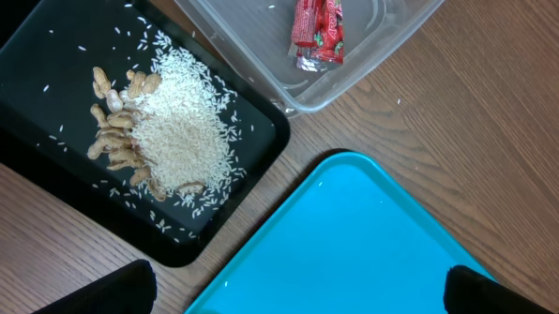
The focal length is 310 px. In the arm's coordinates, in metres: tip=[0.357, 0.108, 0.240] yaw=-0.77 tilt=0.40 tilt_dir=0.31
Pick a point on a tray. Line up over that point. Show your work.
Tray: at (42, 59)
Spot straight below the gripper: (257, 180)
Error right in the picture ~ -0.200 m
Error up in the picture ~ 0.116 m
Picture right, in the arm's axes = (cos(yaw), sin(yaw)) = (cos(-0.77), sin(-0.77)) = (0.718, -0.696)
Picture up, in the arm's axes = (-sin(yaw), cos(yaw)) = (0.696, 0.718)
Move = error right * picture right + error up * picture up = -0.200 * (0.718, -0.696) + 0.116 * (0.696, 0.718) = (-0.063, 0.222) m
New position = tip + move = (0.357, 0.108) + (-0.063, 0.222) = (0.294, 0.330) m
Distance to move = sqrt((-0.063)**2 + 0.222**2) = 0.231 m
Lined up before the move (within 0.02 m)? 0.231 >= 0.02, so no
